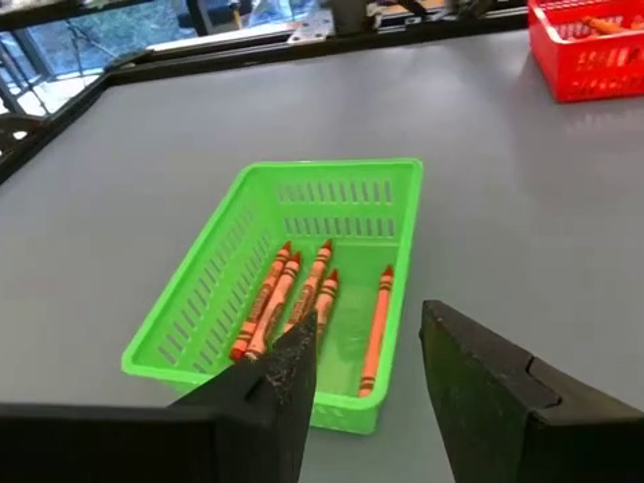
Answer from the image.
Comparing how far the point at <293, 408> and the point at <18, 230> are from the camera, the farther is the point at <18, 230>.
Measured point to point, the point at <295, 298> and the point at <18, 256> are 25.9 cm apart.
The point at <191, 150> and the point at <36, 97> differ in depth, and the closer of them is the point at <191, 150>.
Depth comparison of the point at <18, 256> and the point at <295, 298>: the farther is the point at <18, 256>.
